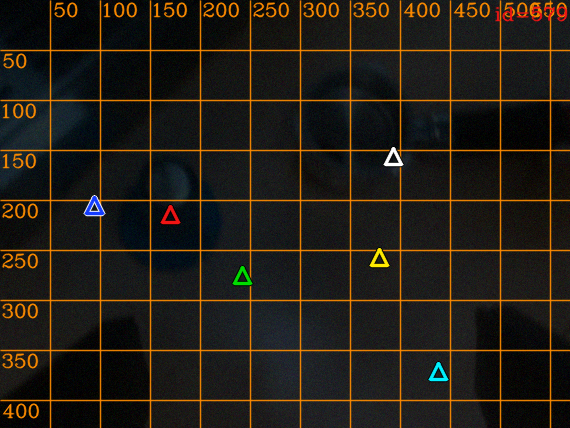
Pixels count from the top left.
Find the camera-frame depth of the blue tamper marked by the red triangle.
8.9 inches.
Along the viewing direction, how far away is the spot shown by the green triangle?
11.6 inches.
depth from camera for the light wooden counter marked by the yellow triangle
12.2 inches.
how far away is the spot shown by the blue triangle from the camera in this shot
11.4 inches.
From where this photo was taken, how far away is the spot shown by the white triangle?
11.4 inches.
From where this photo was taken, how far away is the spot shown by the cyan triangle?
11.8 inches.
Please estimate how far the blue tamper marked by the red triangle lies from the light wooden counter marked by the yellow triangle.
5.2 inches.
